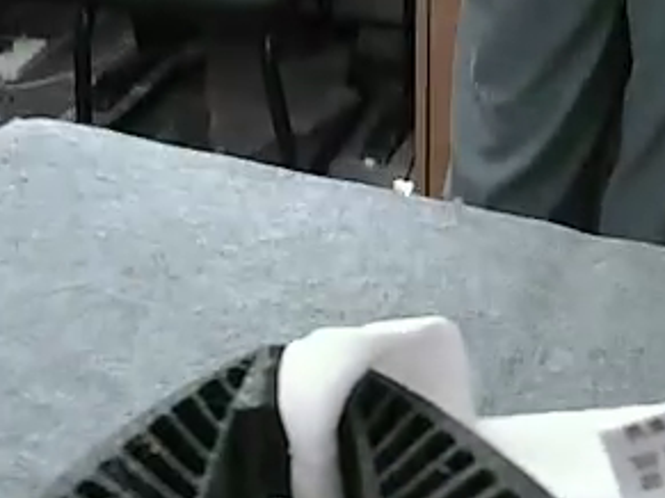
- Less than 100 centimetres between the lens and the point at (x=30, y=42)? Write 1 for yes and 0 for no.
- 0
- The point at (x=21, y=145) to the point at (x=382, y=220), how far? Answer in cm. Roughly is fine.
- Around 26 centimetres.
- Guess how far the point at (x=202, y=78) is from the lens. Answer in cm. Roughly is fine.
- Around 218 centimetres.
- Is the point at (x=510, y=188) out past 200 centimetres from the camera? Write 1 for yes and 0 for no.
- 0
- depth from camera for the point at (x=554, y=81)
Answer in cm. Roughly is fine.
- Around 101 centimetres.
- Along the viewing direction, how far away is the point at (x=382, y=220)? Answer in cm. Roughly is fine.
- Around 62 centimetres.
